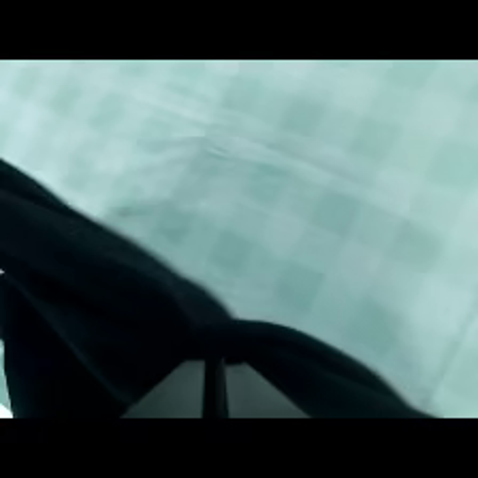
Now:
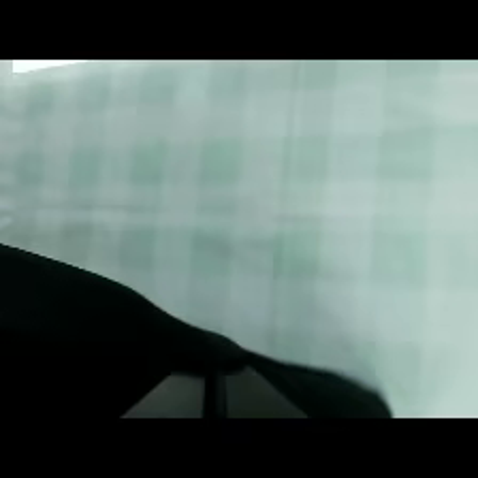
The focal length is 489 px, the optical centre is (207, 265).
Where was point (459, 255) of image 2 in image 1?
out of view
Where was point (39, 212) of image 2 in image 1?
[229, 134]
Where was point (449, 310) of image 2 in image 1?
out of view
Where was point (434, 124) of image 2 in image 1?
out of view
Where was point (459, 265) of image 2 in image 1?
out of view
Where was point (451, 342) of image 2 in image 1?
out of view
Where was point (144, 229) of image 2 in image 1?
[342, 193]
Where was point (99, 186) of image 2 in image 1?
[306, 132]
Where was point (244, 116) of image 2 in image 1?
out of view
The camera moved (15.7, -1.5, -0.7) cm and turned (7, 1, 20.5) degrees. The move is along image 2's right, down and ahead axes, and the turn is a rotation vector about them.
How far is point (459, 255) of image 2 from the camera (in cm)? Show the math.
In image 1: out of view, so can't triangulate
Depth ≈ 35.1 cm
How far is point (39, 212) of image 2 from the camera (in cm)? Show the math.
In image 1: (229, 134)
Lens distortion: small
Corrected for the turn = (229, 134) rotated by (-7, -1, -20.5) degrees = (185, 197)
Shift in x = 185 - 39 = 146 px
Pixels from centre = 185 - 207 = -22 px
Depth = (focal length * move right - pixels from centre * move ahead) / shift = (489 * 15.7 - (-22) * (-0.7)) / 146 = (7677.3 - 15.4) / 146 = 7661.9 / 146 = 52.5 cm
